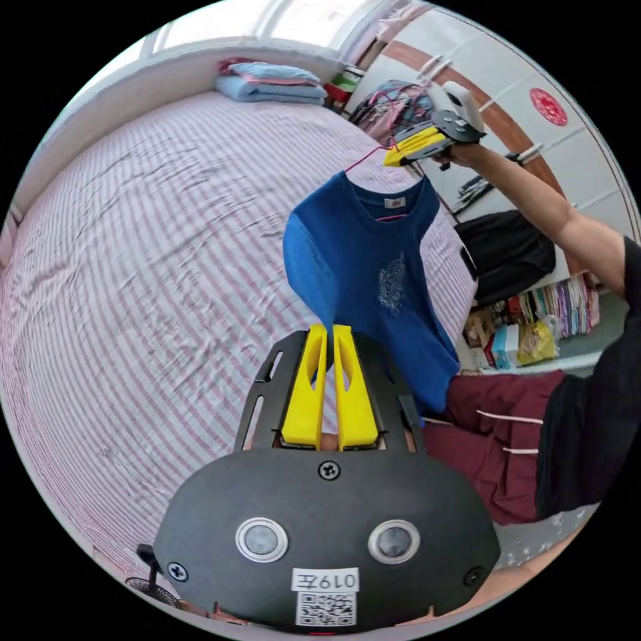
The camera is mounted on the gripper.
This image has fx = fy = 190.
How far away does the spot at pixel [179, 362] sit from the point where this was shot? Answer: 347 mm
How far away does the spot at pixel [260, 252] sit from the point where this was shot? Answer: 461 mm
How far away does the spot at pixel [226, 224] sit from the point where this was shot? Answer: 438 mm
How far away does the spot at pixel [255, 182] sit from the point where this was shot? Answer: 485 mm
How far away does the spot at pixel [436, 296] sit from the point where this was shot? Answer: 697 mm
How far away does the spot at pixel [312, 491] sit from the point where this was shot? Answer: 42 mm
